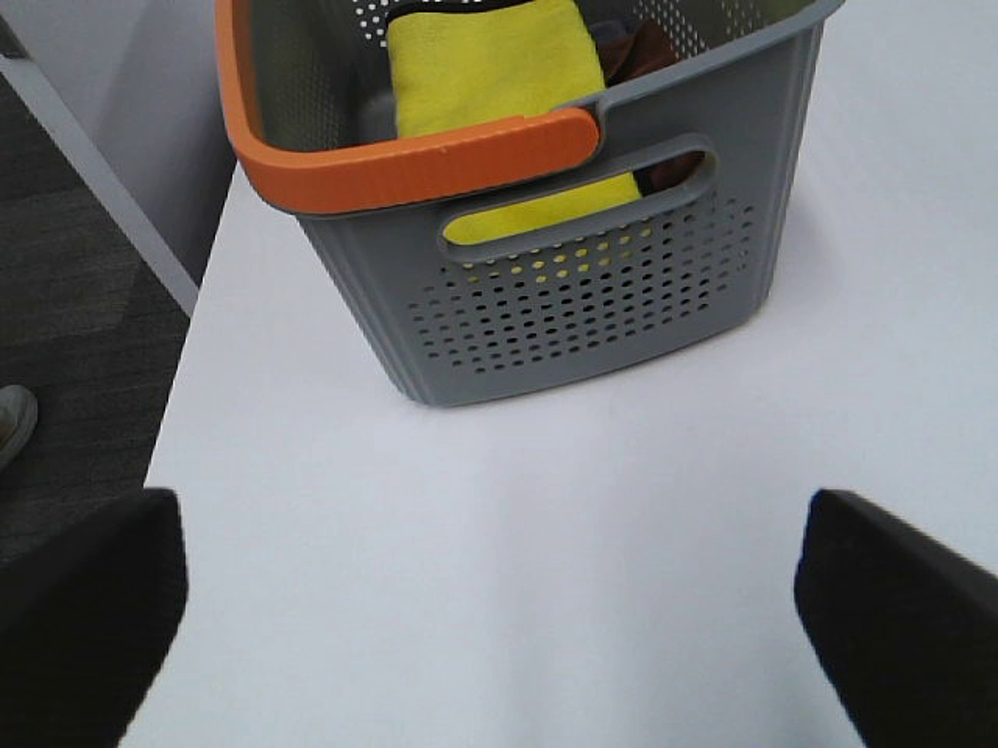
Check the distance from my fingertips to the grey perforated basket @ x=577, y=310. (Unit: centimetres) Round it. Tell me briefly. My estimate: 27 centimeters.
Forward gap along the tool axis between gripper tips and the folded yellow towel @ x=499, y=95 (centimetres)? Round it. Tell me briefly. Close to 42 centimeters.
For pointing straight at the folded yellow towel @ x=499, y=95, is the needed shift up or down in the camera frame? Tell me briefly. Needs to go up.
